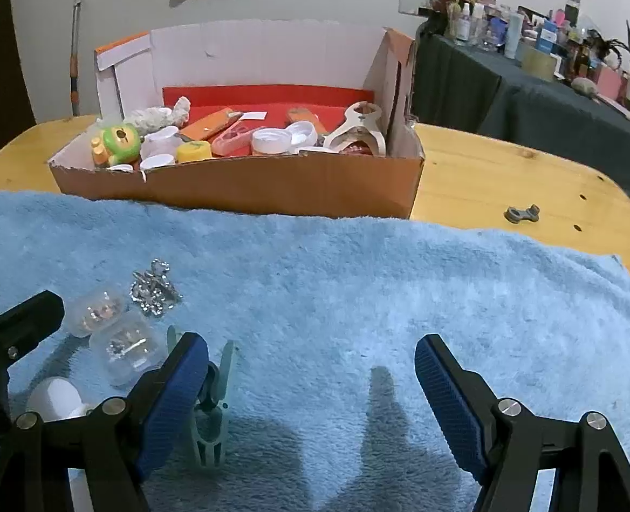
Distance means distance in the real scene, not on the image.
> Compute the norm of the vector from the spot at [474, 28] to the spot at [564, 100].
45.8 centimeters or so.
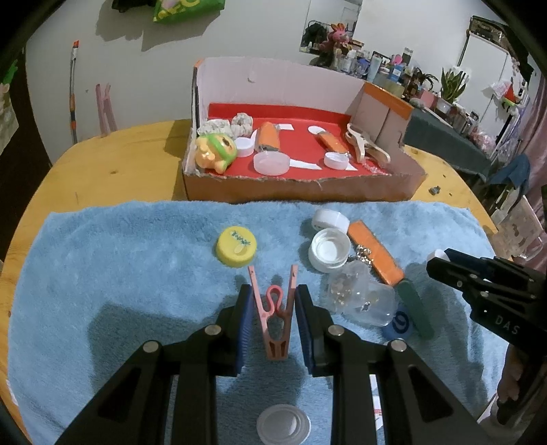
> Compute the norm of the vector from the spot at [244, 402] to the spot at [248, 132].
27.0 centimeters or so.
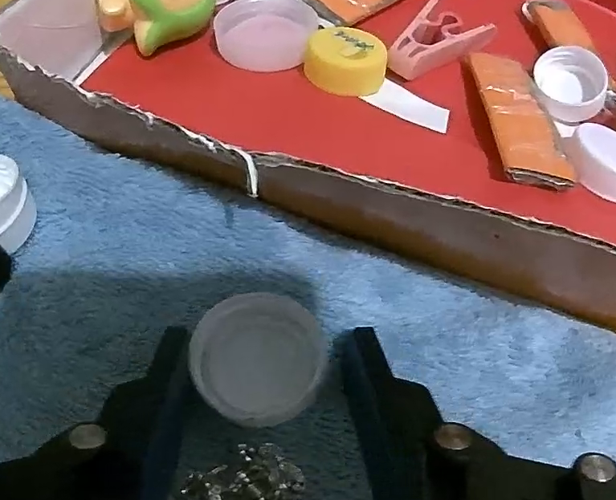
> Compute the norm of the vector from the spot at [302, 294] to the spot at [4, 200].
7.9 centimeters or so.
